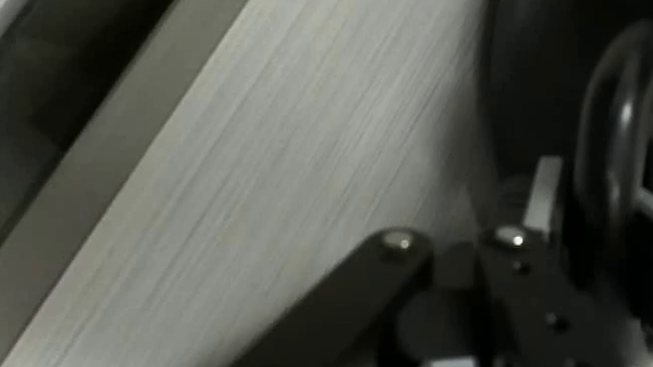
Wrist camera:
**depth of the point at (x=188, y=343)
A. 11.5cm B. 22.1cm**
B. 22.1cm

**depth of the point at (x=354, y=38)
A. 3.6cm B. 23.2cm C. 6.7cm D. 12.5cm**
B. 23.2cm

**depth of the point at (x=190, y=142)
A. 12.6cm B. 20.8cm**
B. 20.8cm

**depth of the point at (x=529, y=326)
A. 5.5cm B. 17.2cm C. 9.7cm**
C. 9.7cm

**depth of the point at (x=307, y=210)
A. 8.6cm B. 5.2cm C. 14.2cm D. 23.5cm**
D. 23.5cm

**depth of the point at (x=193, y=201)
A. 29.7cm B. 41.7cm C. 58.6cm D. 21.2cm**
D. 21.2cm

